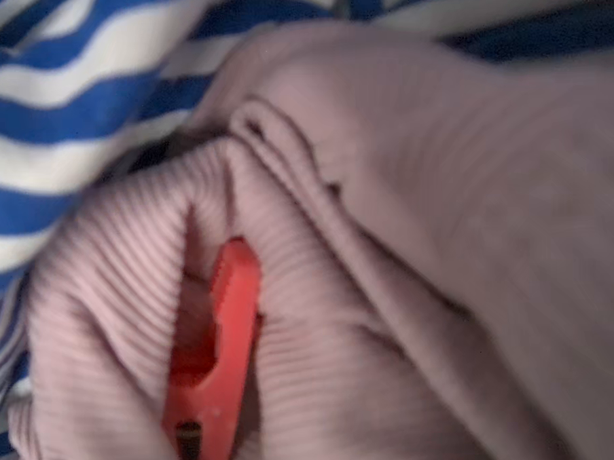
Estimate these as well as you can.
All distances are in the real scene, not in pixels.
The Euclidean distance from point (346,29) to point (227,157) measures 0.025m.
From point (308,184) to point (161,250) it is 0.025m.
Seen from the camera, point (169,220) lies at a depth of 0.070m.
